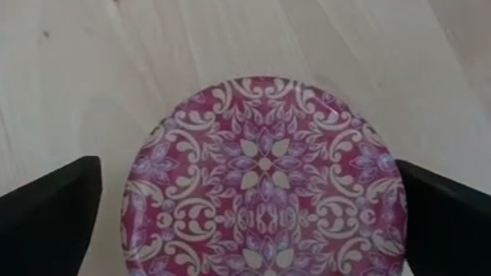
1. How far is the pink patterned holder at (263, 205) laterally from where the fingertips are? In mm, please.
Right: 3mm
